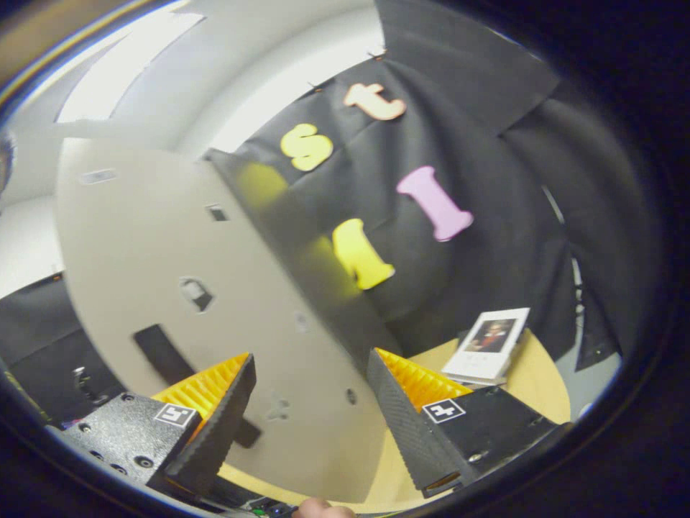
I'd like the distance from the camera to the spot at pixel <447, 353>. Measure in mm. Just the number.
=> 690
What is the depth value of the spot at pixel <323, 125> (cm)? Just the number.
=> 80.7
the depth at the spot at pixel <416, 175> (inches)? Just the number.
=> 30.5
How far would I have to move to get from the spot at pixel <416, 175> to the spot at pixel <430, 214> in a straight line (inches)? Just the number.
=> 6.4
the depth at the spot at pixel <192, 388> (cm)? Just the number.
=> 7.9
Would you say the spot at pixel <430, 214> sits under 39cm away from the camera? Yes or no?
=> No
